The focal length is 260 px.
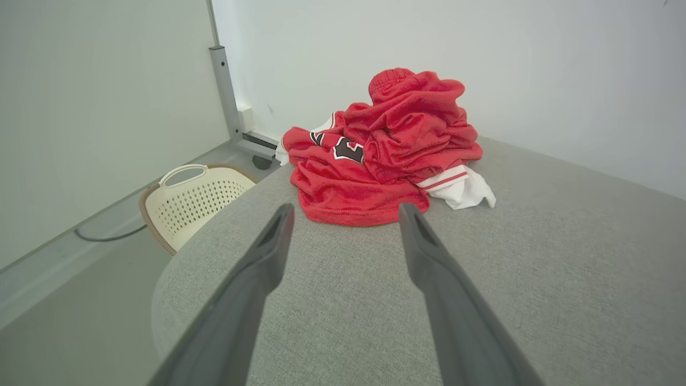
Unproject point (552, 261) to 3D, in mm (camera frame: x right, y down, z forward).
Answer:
(203, 55, 244)

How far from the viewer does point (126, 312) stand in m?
0.577

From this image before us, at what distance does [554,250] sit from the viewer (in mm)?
254

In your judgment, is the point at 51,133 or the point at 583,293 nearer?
the point at 583,293

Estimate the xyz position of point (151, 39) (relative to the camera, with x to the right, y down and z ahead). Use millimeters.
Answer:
(-494, -429, 651)

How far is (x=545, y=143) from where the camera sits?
0.568 metres

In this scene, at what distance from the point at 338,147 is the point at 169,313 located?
23.7 centimetres

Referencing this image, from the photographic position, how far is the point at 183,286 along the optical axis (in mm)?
248

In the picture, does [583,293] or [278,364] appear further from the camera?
[583,293]

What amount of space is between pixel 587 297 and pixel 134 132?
0.963 meters

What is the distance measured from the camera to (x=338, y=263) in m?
0.246

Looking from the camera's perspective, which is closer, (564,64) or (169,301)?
(169,301)

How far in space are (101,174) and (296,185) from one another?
0.679 metres

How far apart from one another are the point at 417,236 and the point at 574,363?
203 millimetres

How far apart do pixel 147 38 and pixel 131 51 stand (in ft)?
0.176

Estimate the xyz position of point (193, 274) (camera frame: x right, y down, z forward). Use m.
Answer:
(-0.146, 0.069, 0.255)

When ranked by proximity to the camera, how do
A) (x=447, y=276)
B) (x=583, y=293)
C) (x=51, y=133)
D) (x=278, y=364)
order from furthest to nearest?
(x=51, y=133) → (x=583, y=293) → (x=278, y=364) → (x=447, y=276)

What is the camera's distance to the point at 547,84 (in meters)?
0.517

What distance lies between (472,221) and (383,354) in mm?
171

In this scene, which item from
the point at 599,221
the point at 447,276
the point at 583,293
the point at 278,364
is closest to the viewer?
the point at 447,276

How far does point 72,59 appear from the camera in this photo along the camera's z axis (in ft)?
1.744

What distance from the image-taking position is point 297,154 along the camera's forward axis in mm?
350

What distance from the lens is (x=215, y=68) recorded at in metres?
0.828
